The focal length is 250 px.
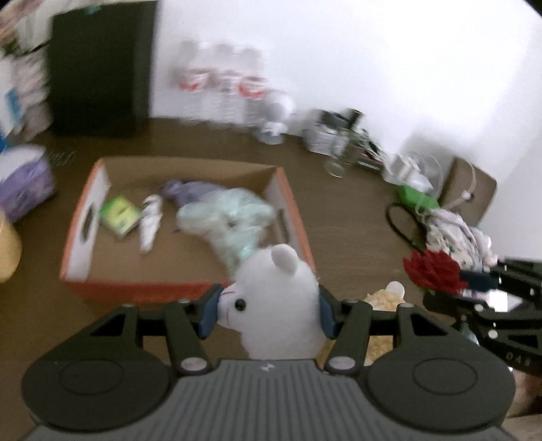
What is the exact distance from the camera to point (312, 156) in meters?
0.65

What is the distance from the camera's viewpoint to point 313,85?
23.08 inches

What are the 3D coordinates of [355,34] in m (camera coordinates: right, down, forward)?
(0.215, -0.480, 0.468)

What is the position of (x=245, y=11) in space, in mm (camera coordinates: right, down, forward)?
(-52, -484, 413)

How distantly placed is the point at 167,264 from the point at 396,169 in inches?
25.52

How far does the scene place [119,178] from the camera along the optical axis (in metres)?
0.39

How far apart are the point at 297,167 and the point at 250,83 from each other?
0.764ft

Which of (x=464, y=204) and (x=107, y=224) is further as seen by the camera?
(x=464, y=204)

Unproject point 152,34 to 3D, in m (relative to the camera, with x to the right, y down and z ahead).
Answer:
(-0.255, -0.425, 0.391)

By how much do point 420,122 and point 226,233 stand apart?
0.74 meters

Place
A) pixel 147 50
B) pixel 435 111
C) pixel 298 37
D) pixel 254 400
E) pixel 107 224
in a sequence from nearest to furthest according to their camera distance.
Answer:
pixel 254 400 → pixel 107 224 → pixel 147 50 → pixel 298 37 → pixel 435 111

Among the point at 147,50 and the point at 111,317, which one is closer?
the point at 111,317

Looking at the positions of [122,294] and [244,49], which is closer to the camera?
[122,294]

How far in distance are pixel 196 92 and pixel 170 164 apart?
24.3 cm

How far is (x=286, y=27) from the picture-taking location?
0.46 meters

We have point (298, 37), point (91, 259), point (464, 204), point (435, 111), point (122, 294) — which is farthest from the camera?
point (464, 204)

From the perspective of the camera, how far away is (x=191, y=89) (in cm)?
50.5

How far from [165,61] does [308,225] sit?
1.694ft

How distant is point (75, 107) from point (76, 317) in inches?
18.30

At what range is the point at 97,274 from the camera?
1.001 feet

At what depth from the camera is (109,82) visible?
0.39 metres

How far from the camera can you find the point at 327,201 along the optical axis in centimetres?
55.2

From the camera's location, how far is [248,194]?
409 mm
